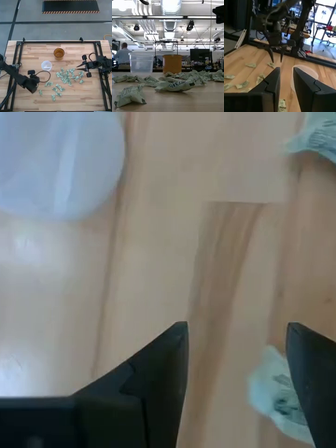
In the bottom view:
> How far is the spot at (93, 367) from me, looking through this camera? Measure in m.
Its depth is about 0.185m.
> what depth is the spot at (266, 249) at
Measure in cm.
14.5cm.
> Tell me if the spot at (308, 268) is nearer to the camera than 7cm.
no
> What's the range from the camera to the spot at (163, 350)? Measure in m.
0.082m.
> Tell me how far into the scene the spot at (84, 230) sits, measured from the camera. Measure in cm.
Estimated at 19.7cm.
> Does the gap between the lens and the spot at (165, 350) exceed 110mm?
no
